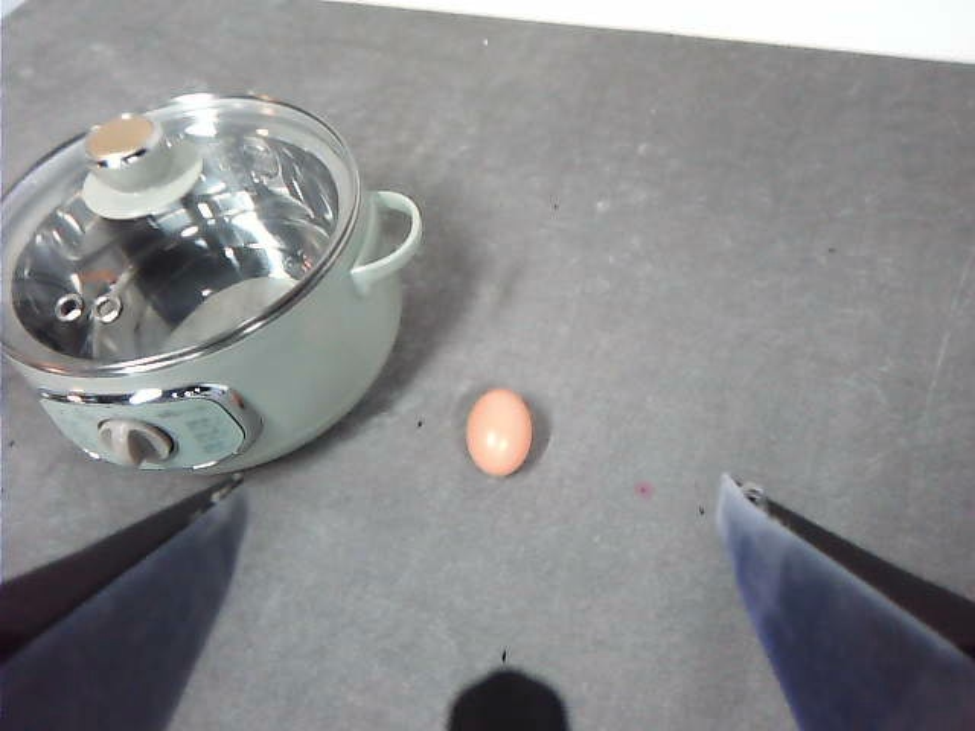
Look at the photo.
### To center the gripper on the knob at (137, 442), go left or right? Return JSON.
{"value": "left"}

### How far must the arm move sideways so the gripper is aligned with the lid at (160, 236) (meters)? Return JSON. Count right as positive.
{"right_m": -0.239}

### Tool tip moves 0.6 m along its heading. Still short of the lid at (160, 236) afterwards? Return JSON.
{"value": false}

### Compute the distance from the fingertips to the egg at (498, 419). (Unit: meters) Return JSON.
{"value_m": 0.300}

